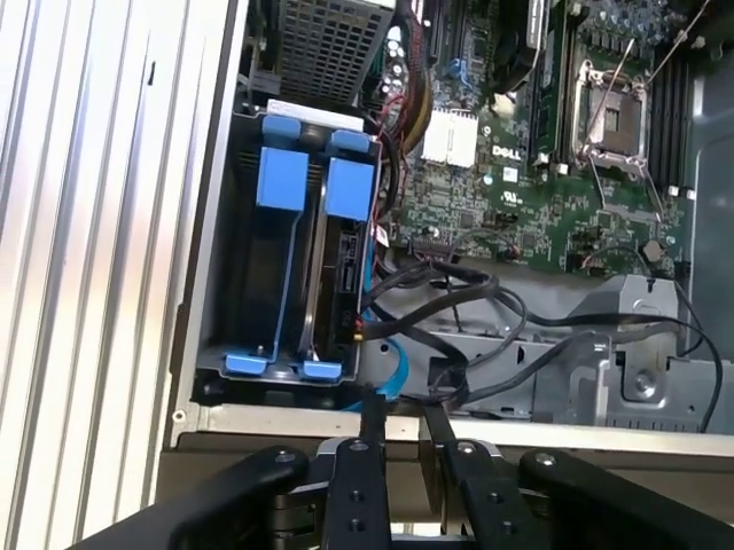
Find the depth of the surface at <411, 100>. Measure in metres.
0.291 m, roughly.

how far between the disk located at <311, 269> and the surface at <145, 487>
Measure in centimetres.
Around 22.2 cm.

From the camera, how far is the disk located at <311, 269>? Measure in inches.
8.2 in or so.

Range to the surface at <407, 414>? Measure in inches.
Looks like 7.6 in.

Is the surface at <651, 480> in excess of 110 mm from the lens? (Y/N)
Y

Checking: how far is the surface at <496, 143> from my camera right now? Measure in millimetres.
378 mm from the camera.

